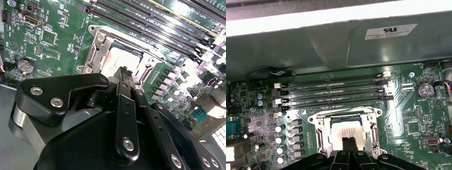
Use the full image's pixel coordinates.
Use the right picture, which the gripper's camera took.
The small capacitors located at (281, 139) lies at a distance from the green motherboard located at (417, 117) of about 19 centimeters.
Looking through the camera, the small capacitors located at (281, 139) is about 19 centimeters away.
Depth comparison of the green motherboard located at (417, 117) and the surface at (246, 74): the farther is the green motherboard located at (417, 117).
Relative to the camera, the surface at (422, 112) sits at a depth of 19 centimeters.
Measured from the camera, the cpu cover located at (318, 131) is 19 centimeters away.
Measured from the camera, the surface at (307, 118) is 19 centimeters away.
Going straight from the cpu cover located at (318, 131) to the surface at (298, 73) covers 9 centimeters.
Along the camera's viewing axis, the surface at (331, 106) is 19 centimeters out.
